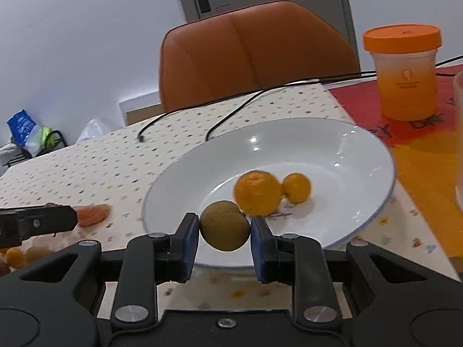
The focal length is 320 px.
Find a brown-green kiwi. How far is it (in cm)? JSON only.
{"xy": [223, 222], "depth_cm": 13.1}
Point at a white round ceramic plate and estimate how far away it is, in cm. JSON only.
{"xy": [347, 166], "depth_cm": 27.1}
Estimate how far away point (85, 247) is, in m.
0.084
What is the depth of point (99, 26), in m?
1.651
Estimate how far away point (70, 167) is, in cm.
50.8
